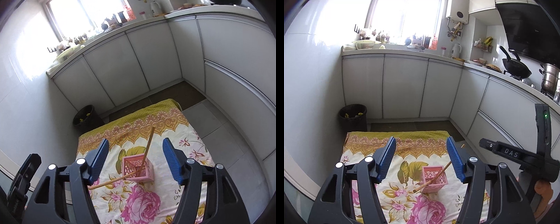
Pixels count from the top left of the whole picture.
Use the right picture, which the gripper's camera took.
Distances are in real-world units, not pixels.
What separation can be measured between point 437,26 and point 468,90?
1147 mm

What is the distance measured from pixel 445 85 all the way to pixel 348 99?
3.311 feet

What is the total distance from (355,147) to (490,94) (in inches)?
38.76

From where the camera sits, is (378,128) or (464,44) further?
(464,44)

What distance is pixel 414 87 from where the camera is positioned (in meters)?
1.006

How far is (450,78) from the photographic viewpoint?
41.96 inches

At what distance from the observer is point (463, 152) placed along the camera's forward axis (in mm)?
98

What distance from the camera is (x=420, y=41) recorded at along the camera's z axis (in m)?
1.228

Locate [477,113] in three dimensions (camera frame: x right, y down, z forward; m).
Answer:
(0.508, 0.008, 0.886)

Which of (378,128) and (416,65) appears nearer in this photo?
(416,65)

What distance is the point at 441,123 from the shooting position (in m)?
1.332

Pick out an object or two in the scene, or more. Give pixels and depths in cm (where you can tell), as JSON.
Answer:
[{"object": "floral cloth", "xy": [404, 198], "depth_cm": 28.8}, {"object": "pink lattice holder", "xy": [432, 188], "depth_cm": 29.4}, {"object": "steel pot", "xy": [549, 79]}, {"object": "wok", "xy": [515, 68]}, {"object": "black bin", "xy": [353, 117]}]

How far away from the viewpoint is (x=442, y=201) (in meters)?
0.290

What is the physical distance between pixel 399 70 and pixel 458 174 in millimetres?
934

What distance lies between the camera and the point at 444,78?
3.425 feet

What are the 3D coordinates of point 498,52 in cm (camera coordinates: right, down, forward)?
(104.4, -82.0, 99.7)

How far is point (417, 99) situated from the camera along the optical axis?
1082mm

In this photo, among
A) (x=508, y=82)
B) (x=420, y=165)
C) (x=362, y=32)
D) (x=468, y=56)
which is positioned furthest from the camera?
(x=468, y=56)
